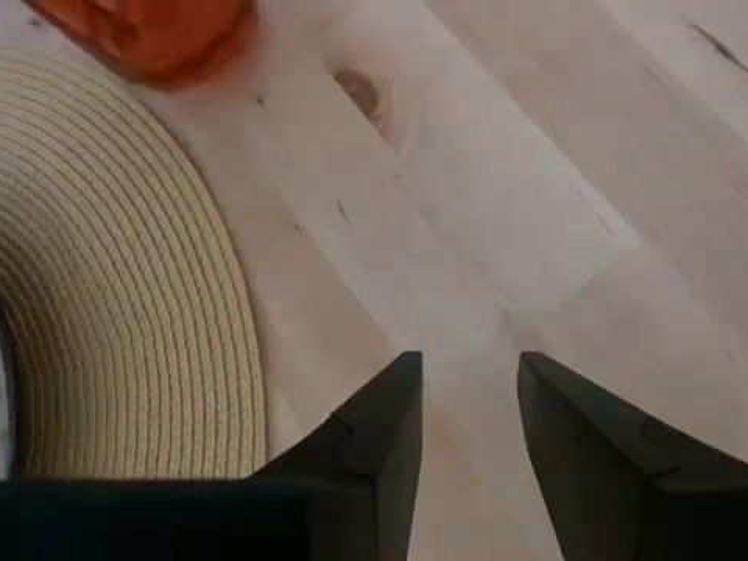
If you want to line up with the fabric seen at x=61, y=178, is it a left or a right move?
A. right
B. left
B
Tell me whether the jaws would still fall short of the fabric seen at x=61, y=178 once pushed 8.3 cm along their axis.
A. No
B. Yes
B
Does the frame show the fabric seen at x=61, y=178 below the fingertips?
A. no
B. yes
A
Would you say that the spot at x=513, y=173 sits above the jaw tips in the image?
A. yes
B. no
A
